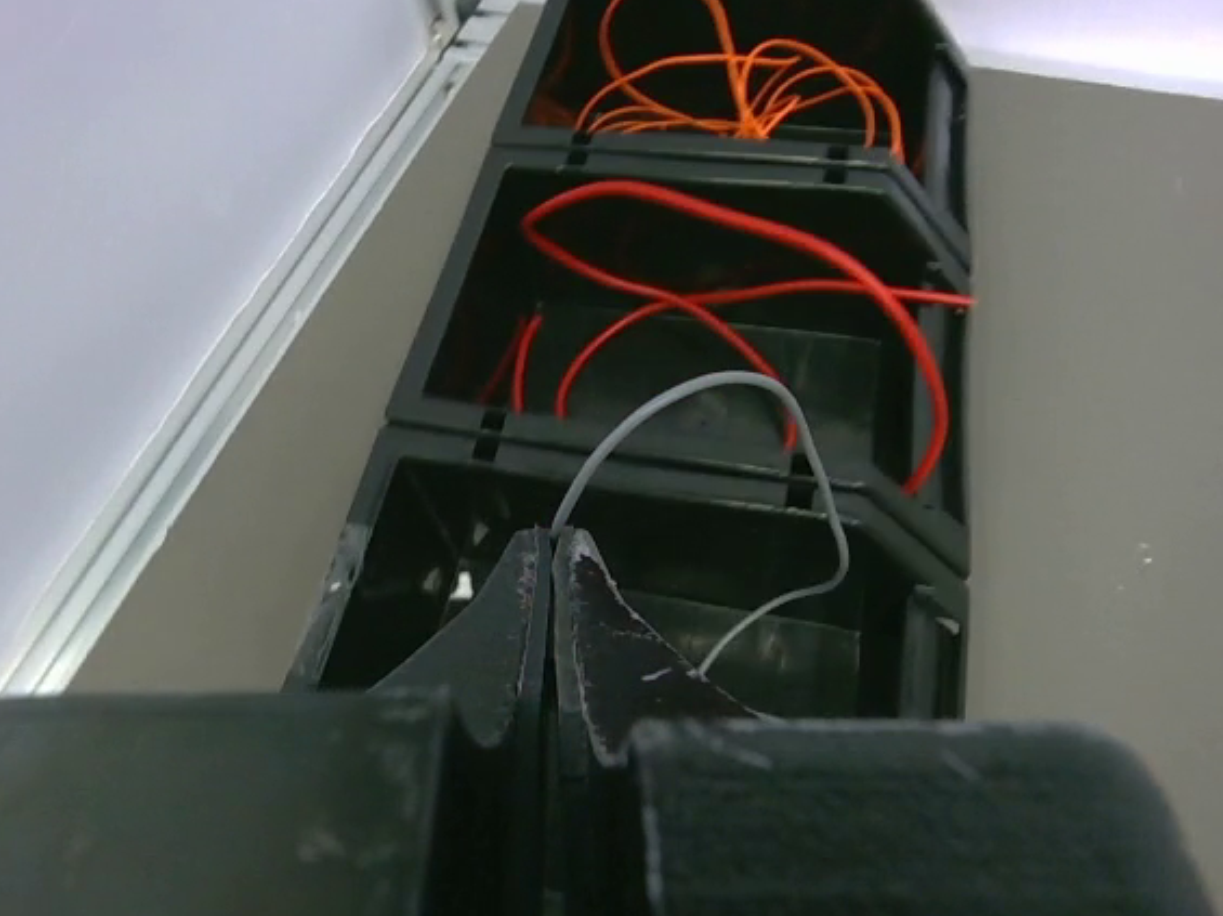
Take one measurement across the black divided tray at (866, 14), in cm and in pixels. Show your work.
Physical size ≈ 18.1 cm
Edges: (545, 12), (963, 124)
Size in the image = √((963 − 545)² + (124 − 12)²) = 433 px
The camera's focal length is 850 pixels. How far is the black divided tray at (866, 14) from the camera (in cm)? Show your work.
Depth = focal length × physical size ÷ size in the image = 850 × 18.1 ÷ 433 = 35.5 cm
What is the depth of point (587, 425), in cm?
24.8
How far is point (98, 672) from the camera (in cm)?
31.3
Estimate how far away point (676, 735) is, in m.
0.033
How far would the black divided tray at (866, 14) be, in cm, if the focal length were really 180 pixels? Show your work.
Depth = focal length × physical size ÷ size in the image = 180 × 18.1 ÷ 433 = 7.5 cm
